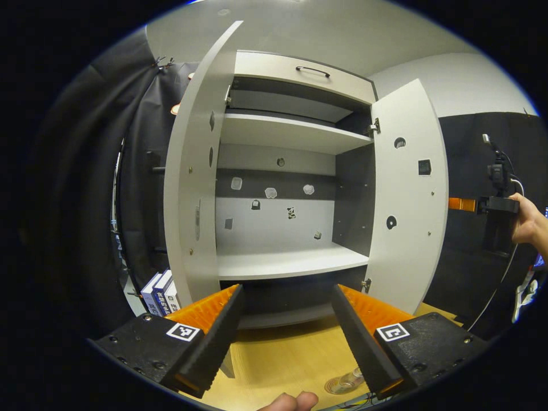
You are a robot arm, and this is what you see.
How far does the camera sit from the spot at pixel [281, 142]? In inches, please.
24.0 inches
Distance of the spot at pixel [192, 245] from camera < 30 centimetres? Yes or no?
yes
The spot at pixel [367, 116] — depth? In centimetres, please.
49.1 centimetres
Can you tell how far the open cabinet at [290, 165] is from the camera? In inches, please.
27.4 inches
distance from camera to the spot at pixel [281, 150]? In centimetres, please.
68.3 centimetres
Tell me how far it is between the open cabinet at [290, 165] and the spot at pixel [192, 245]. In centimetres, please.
57.5 centimetres
